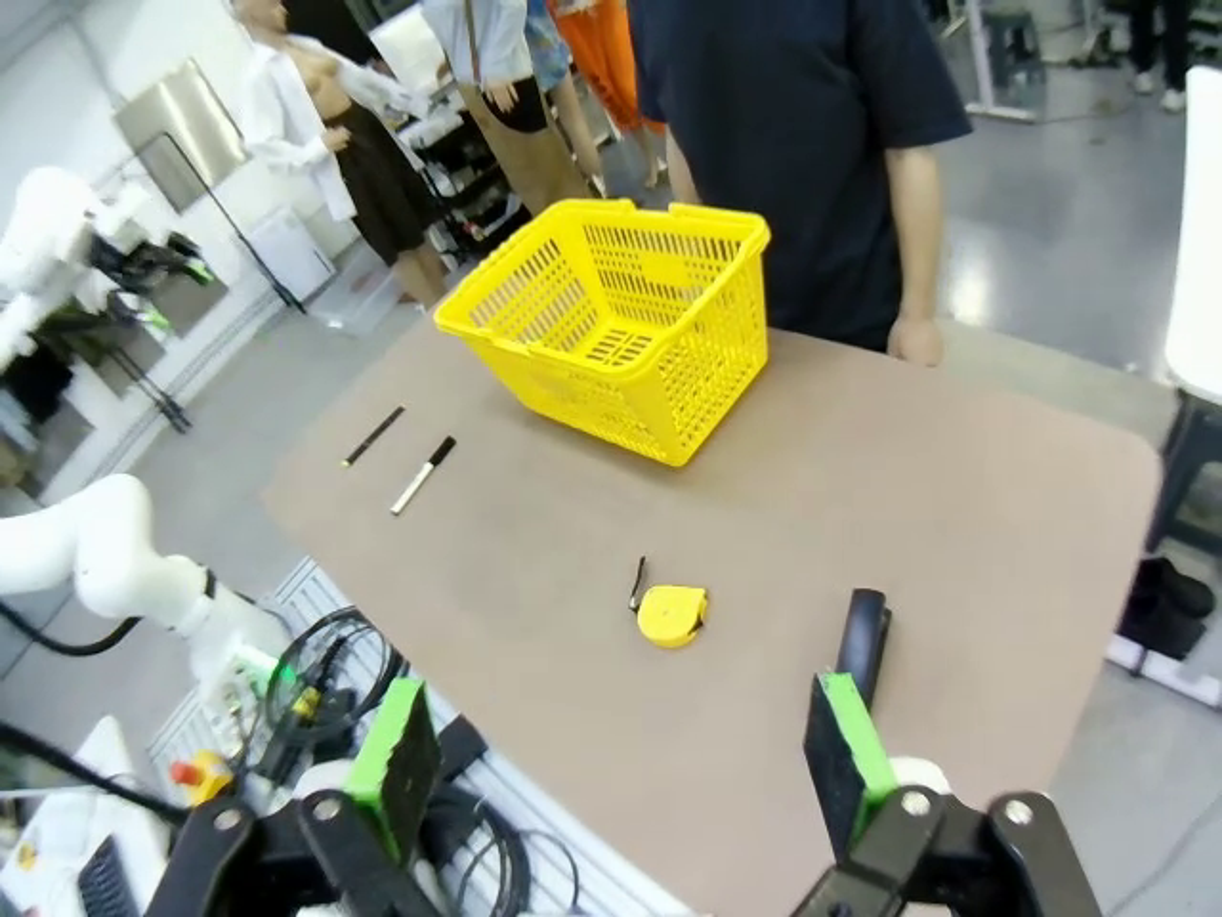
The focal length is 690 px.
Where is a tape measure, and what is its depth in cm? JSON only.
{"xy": [669, 612], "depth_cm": 63.6}
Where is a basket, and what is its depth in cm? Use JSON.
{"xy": [611, 325], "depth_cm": 97.7}
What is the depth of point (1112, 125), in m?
2.32
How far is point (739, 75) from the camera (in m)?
0.75
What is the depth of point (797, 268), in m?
0.92
